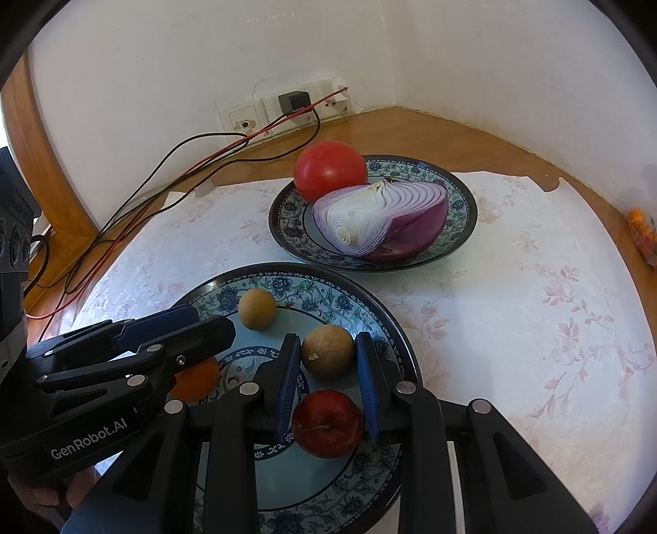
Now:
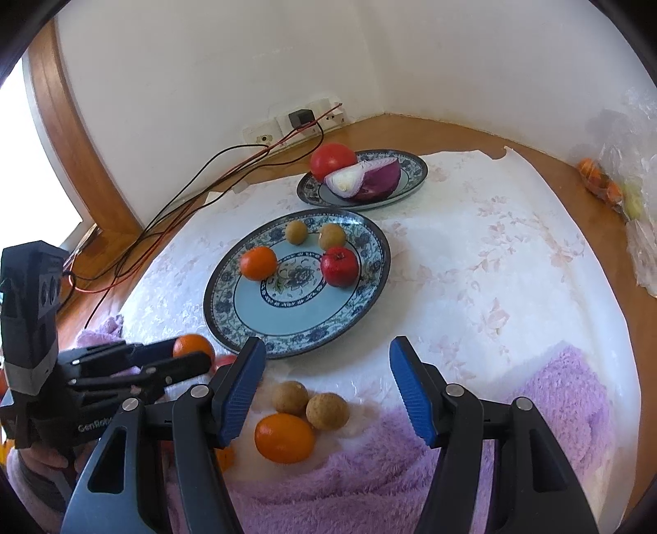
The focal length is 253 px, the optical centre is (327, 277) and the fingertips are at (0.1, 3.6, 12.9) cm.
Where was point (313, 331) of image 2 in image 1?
[276, 516]
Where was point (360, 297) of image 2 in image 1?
[359, 478]
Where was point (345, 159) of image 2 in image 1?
[350, 171]
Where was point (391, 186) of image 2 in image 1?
[429, 240]
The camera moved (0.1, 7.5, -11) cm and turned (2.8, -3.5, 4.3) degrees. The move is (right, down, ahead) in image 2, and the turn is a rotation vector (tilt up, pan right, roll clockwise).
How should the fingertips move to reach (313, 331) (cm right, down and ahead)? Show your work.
Match in image 1: (276, 516)
Lens distortion: too large to triangulate
Depth ≈ 18.0 cm
Right of the camera = (x - centre x) × depth / focal length = (313 - 327) × 18.0 / 253 = -1.0 cm
Down from the camera = (y - centre y) × depth / focal length = (331 - 277) × 18.0 / 253 = 3.8 cm
Offset = (right, down, depth) - fingertips = (-1.0, 3.8, 18.0) - (0.1, 3.6, 12.9) = (-1.1, 0.2, 5.1) cm
Is that point where the fingertips would close? no
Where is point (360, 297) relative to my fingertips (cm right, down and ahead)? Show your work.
Match in image 1: (359, 478)
Lens distortion: too large to triangulate
Depth ≈ 18.9 cm
Right of the camera = (x - centre x) × depth / focal length = (360 - 327) × 18.9 / 253 = 2.5 cm
Down from the camera = (y - centre y) × depth / focal length = (297 - 277) × 18.9 / 253 = 1.5 cm
Offset = (right, down, depth) - fingertips = (2.5, 1.5, 18.9) - (0.1, 3.6, 12.9) = (2.4, -2.1, 6.0) cm
Is that point where the fingertips would close? no
